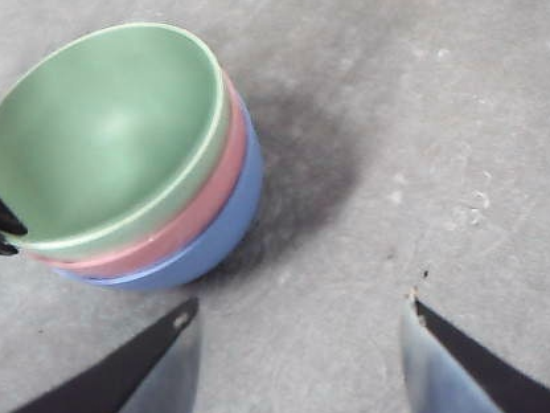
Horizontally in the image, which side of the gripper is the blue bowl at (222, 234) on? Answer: left
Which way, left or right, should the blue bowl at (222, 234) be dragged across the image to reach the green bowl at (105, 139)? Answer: left
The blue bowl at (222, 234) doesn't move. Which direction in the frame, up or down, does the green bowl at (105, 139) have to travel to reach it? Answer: down
